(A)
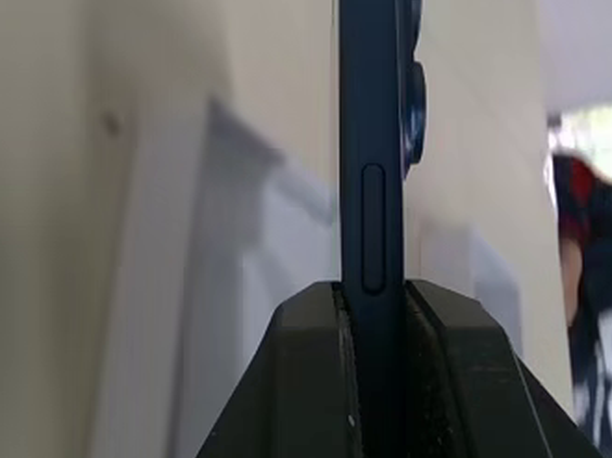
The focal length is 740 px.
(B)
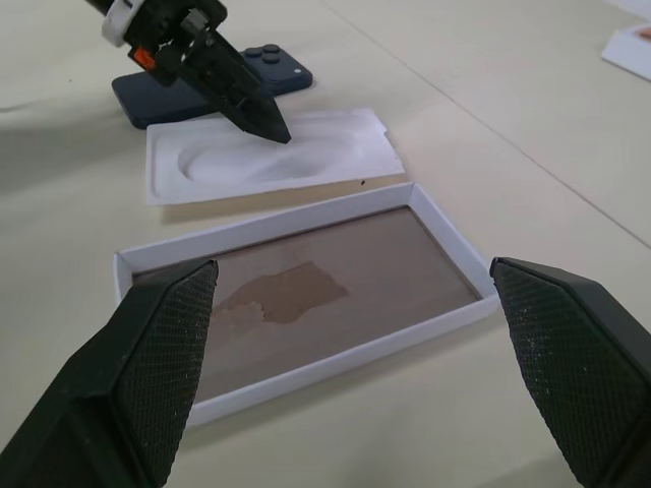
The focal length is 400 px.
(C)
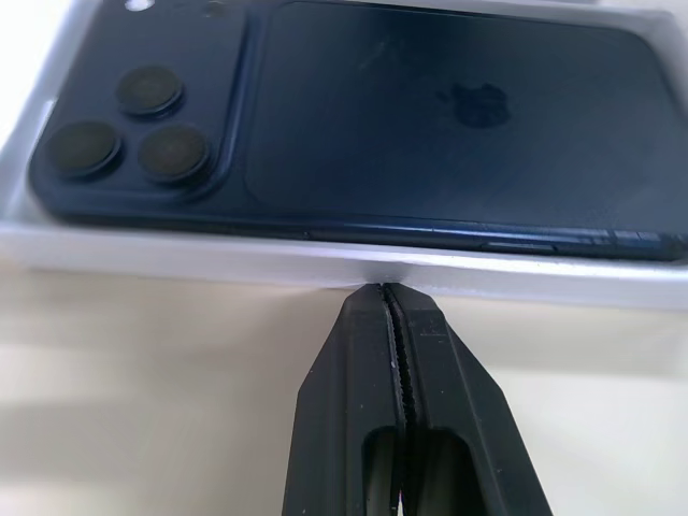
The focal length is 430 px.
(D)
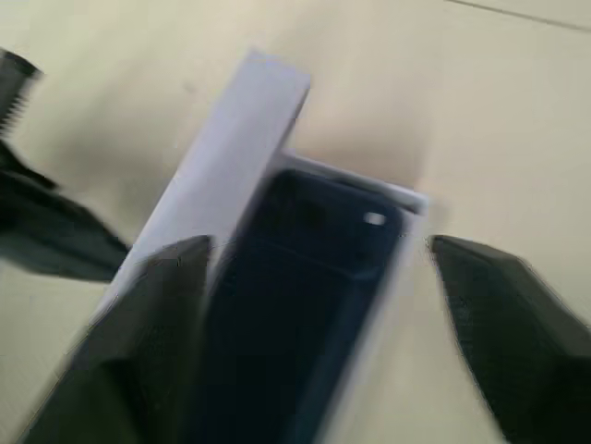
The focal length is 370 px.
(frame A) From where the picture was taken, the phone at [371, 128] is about ninety-four millimetres away.
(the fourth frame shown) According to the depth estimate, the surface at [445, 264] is ninety-four millimetres from the camera.
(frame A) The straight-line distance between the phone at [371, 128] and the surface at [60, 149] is eighty-six millimetres.
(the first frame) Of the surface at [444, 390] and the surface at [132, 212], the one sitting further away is the surface at [132, 212].
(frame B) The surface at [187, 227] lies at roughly two hundred thirty-nine millimetres from the camera.
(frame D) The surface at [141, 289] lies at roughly sixty-nine millimetres from the camera.
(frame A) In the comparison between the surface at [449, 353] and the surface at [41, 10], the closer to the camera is the surface at [449, 353].
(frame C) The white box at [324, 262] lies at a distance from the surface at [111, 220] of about forty-six millimetres.
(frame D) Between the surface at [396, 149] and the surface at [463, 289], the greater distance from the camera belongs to the surface at [396, 149].
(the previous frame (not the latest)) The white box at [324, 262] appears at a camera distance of ninety-one millimetres.
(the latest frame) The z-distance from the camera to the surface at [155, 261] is seventy-eight millimetres.
